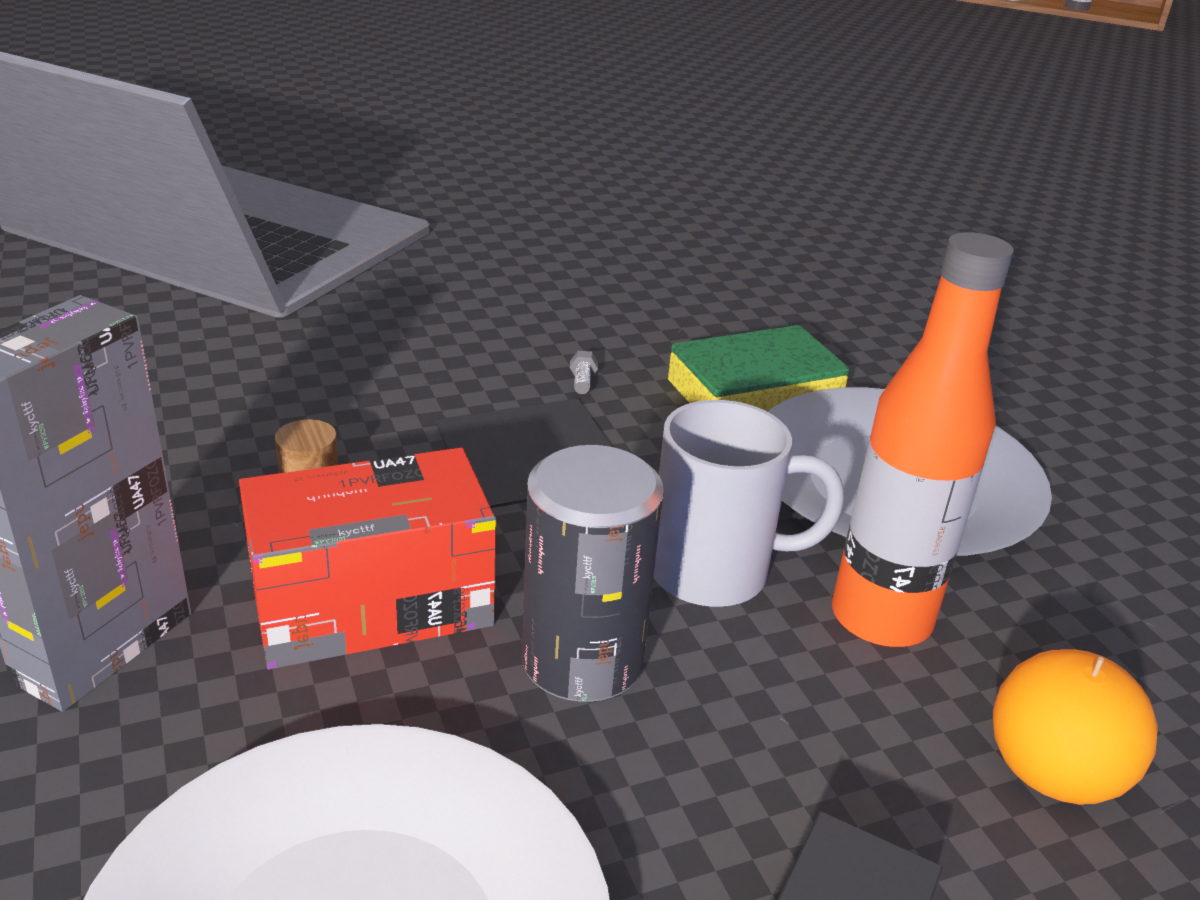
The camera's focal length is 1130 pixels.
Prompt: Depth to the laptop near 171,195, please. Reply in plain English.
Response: About 84.9 cm from the camera.

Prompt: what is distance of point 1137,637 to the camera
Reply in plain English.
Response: Estimated at 66.1 cm.

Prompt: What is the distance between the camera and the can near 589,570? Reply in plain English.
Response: Estimated at 53.7 cm.

